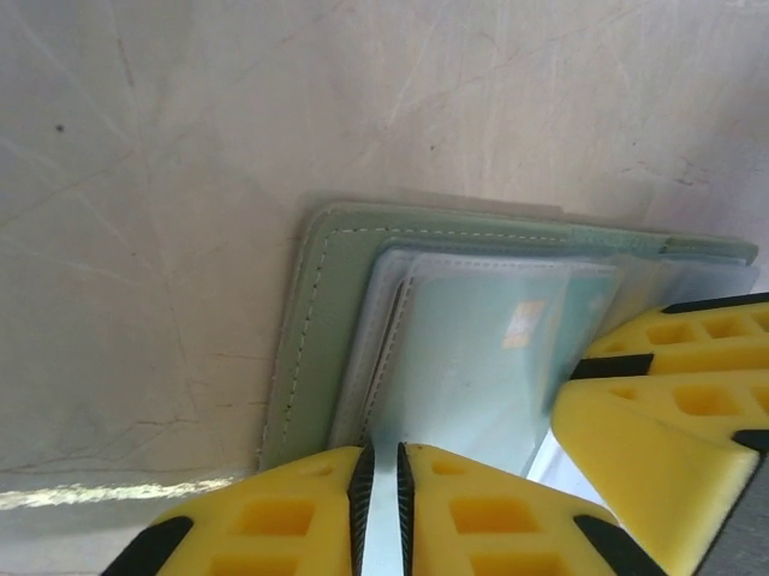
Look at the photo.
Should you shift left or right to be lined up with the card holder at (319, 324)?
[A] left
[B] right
[A]
